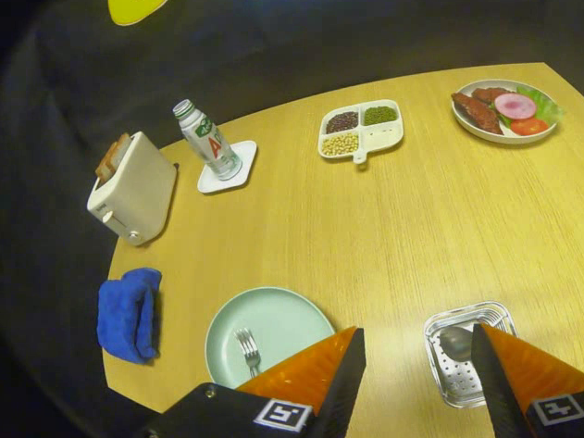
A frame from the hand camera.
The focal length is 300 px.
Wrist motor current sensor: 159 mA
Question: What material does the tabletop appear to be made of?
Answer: Wood

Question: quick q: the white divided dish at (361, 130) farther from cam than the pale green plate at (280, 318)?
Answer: Yes

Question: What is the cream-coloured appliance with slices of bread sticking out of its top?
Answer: A toaster

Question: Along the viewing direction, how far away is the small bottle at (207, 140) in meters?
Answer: 0.544 m

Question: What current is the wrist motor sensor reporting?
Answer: 159 mA

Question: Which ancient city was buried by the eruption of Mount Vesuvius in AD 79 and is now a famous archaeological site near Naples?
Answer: Pompeii

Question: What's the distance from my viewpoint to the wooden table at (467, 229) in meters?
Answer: 0.346 m

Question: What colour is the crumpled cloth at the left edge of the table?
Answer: Blue

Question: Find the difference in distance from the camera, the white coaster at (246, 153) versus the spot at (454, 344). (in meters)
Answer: 0.402 m

